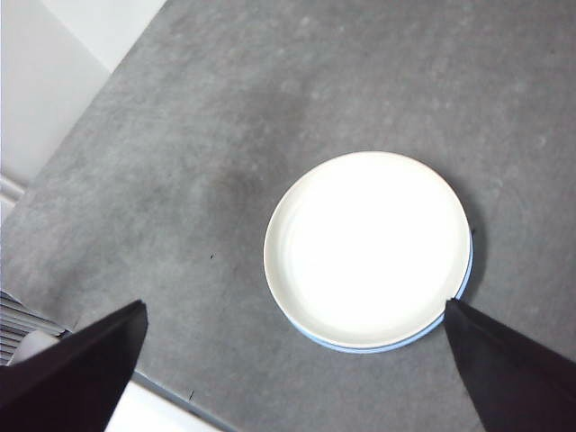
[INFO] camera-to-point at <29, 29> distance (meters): 1.188
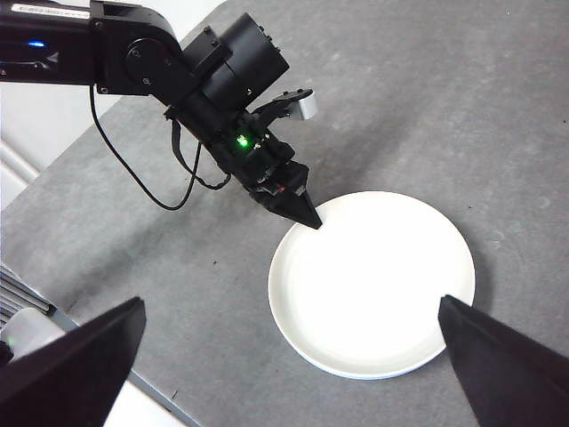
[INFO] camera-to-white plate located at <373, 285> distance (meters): 0.425
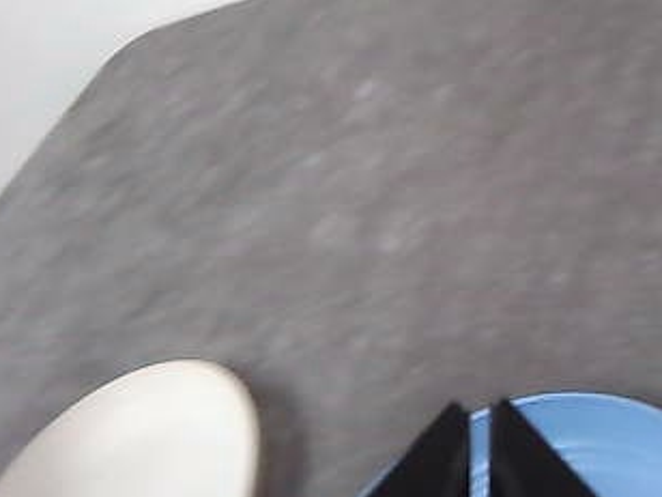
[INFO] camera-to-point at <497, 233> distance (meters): 0.507
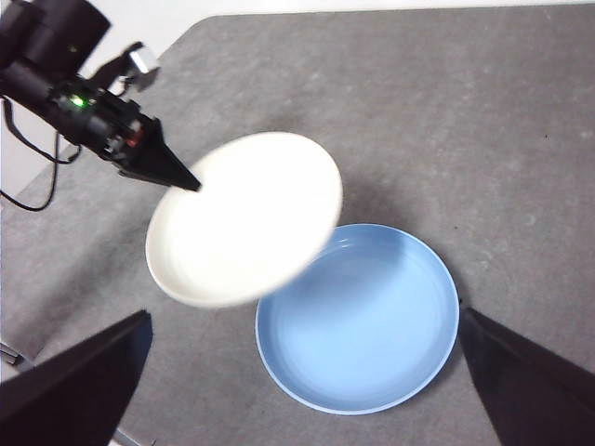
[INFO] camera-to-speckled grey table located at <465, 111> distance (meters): 0.555
